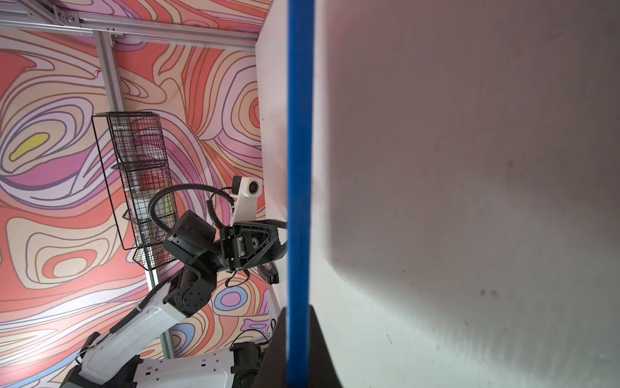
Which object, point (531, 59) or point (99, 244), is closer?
point (531, 59)

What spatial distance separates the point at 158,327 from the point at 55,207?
0.48 meters

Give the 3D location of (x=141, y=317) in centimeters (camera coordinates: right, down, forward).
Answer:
(-28.1, 20.5, 38.6)

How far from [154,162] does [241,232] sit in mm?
446

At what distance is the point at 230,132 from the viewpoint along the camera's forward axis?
0.69 meters

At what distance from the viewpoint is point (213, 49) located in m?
0.63

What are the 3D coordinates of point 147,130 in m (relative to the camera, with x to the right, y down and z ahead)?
(-0.418, -0.162, 0.597)

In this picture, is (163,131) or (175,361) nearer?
(175,361)

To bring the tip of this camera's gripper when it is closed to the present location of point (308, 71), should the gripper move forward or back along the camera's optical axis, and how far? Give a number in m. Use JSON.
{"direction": "back", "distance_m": 0.041}

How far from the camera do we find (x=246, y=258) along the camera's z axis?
1.075 feet

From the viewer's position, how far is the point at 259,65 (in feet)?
1.88

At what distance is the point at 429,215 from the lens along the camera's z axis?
14.1cm

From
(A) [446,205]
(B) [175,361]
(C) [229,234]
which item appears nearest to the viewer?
(A) [446,205]

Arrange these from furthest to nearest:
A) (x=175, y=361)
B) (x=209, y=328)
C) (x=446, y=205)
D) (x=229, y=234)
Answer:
(x=209, y=328) → (x=175, y=361) → (x=229, y=234) → (x=446, y=205)

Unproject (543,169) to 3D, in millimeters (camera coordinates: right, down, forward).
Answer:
(99, -9, 88)

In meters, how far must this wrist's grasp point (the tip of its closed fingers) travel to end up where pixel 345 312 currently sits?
0.20

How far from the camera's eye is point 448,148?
0.12m

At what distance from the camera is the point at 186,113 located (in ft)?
2.10

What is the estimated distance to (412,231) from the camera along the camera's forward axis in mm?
155

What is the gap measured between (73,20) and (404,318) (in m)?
0.84

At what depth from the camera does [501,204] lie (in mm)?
103

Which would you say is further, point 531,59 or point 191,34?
point 191,34

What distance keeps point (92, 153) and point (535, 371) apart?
843mm

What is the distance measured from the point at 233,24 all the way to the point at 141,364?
2.531 feet

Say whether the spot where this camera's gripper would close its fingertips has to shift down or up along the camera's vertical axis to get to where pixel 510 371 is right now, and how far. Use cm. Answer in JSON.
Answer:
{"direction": "down", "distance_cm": 3.0}

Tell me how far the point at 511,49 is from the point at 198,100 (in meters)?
0.70

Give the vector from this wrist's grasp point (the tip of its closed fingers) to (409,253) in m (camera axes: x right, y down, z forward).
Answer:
(0.080, -0.010, 0.064)
